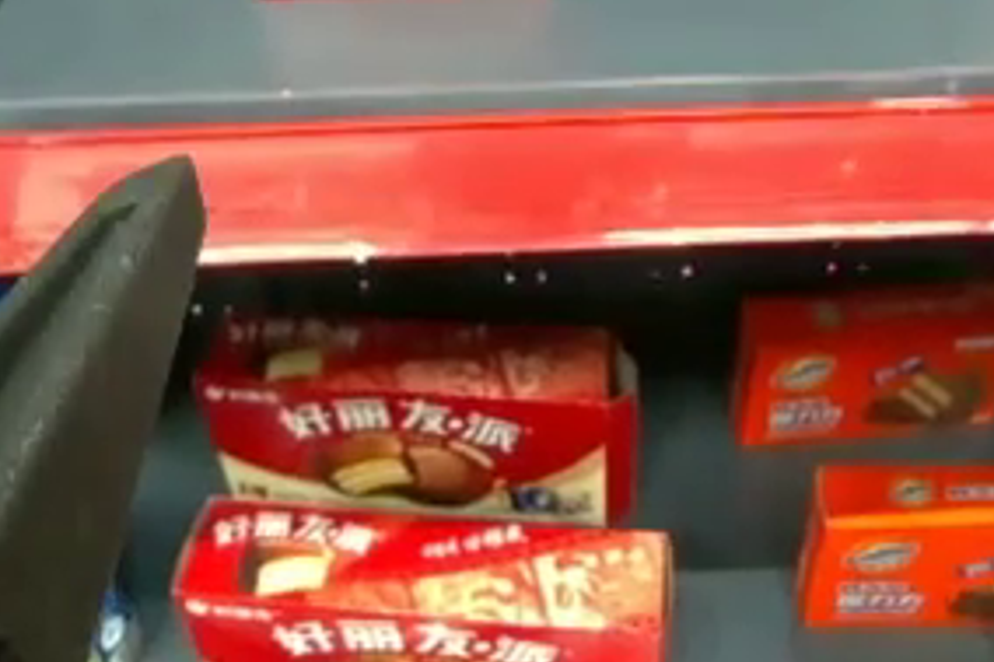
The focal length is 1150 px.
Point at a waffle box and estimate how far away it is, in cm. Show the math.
Pixel: (428, 621)
Endpoints: (177, 602), (662, 641)
Size in the image = √((662 − 177)² + (641 − 602)²) = 487 px
Actual size ≈ 23.0 cm
Depth = focal length × actual size ÷ size in the image = 1150 × 23.0 ÷ 487 = 54.3 cm
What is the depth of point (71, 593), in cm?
8.8
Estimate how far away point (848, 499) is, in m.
0.58
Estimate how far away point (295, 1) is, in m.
0.36
